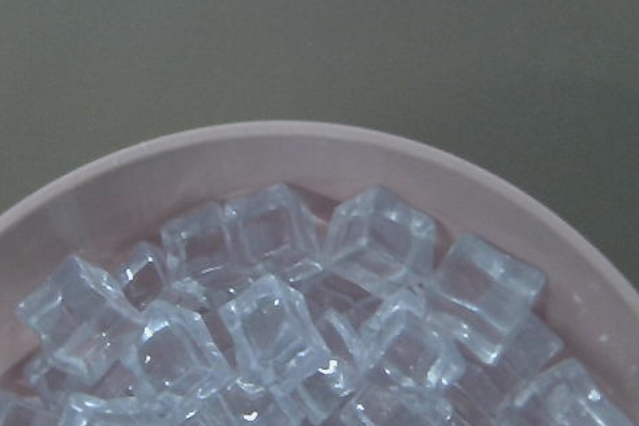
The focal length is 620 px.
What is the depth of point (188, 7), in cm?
25.3
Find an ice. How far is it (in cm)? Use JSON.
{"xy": [484, 292], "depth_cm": 16.7}
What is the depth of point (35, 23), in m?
0.248
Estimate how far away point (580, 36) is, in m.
0.261
